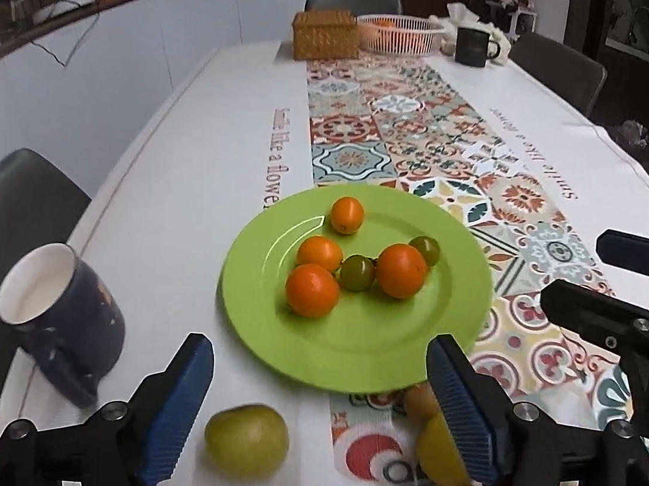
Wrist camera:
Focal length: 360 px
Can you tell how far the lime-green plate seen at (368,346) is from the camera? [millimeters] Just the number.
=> 250
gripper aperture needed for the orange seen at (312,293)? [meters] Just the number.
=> 0.038
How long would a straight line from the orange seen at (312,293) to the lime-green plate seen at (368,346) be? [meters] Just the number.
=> 0.055
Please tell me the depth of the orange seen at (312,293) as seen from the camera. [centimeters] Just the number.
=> 25.1
